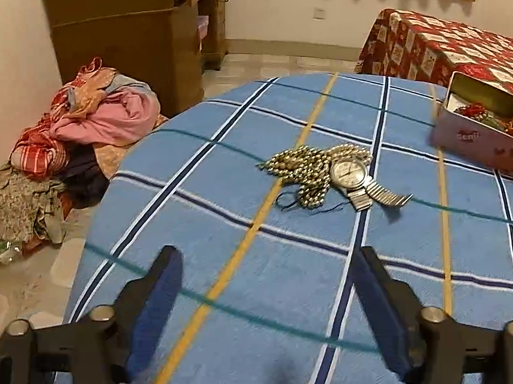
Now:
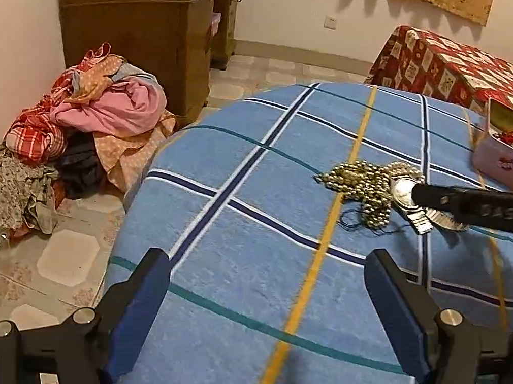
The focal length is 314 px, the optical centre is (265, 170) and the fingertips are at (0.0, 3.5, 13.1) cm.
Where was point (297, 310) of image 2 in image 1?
[222, 280]
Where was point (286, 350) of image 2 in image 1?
[205, 313]
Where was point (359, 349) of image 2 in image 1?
[276, 315]
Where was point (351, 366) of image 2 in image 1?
[264, 330]
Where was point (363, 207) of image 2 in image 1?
[299, 189]
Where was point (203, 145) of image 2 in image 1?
[160, 146]
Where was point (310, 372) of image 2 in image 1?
[225, 333]
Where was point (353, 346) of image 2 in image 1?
[270, 312]
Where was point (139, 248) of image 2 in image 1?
[102, 240]
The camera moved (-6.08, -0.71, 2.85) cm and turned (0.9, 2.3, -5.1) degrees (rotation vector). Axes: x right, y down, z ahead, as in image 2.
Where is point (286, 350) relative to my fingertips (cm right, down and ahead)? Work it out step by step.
In image 1: (205, 313)
Lens distortion: too large to triangulate
Depth ≈ 14.3 cm
Right of the camera ≈ 1.1 cm
Down from the camera ≈ 9.3 cm
From the fingertips = (right, down, depth) − fingertips = (1.1, 9.3, 14.3) − (0.0, 3.5, 13.1) = (1.1, 5.8, 1.2) cm
Between the fingers? no
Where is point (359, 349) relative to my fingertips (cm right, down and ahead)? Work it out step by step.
In image 1: (276, 315)
Lens distortion: too large to triangulate
Depth ≈ 14.7 cm
Right of the camera ≈ 5.2 cm
Down from the camera ≈ 9.9 cm
From the fingertips = (right, down, depth) − fingertips = (5.2, 9.9, 14.7) − (0.0, 3.5, 13.1) = (5.2, 6.4, 1.6) cm
Between the fingers? no
